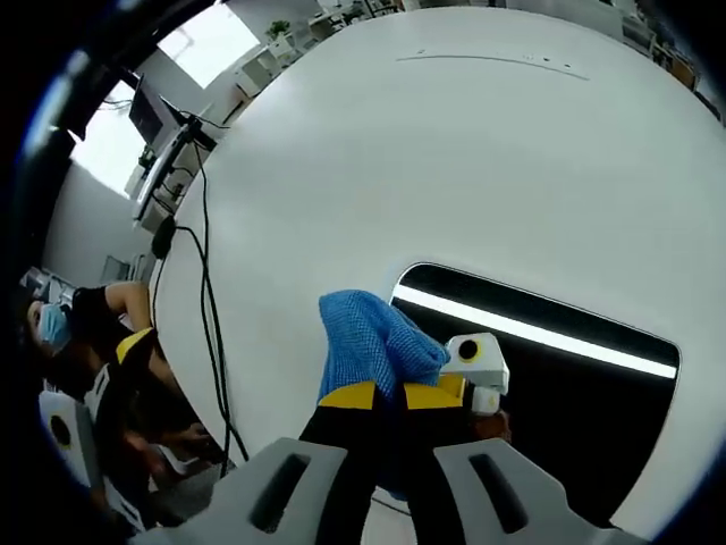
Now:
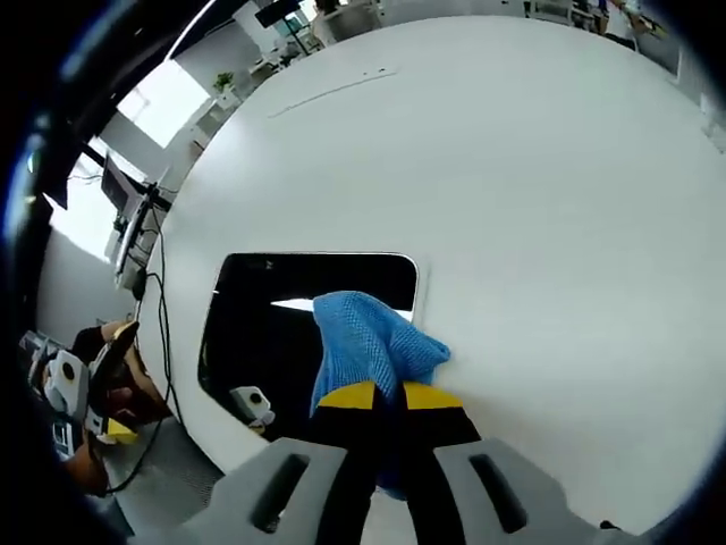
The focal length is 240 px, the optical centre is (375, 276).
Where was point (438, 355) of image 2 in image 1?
moved
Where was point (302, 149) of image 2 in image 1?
[514, 128]
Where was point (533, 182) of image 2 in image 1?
out of view
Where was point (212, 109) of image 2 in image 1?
[261, 55]
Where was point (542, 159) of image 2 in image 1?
out of view
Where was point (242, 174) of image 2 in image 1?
[384, 120]
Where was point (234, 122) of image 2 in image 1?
[318, 59]
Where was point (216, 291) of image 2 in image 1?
hidden
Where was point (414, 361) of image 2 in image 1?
moved
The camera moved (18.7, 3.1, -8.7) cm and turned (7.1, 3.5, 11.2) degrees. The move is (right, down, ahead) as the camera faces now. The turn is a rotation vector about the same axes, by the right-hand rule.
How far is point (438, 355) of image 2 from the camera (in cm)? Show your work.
Same point in image 1: it moved, so can't triangulate
Depth by eye ~ 11.2 cm
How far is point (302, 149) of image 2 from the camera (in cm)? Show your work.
Same point in image 1: (514, 128)
Lens distortion: too large to triangulate
Depth by eye ~ 27.3 cm
